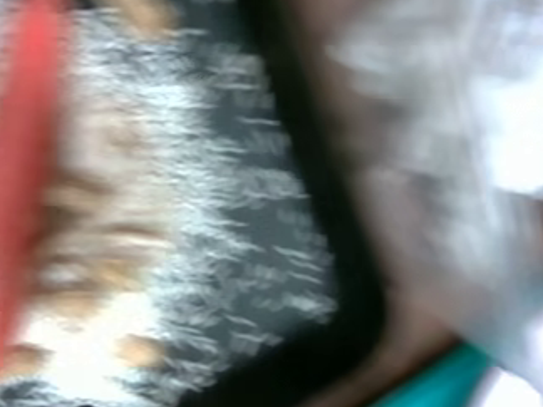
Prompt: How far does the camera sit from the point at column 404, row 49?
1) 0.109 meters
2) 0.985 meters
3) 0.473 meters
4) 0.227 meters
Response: 4) 0.227 meters

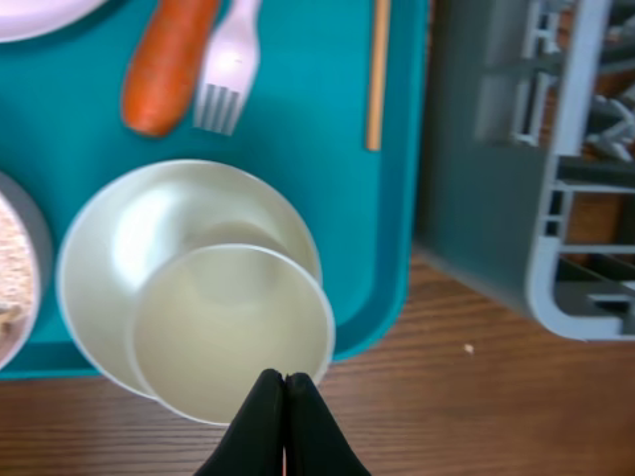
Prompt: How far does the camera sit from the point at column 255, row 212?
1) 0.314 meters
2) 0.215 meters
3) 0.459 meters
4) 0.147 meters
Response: 2) 0.215 meters

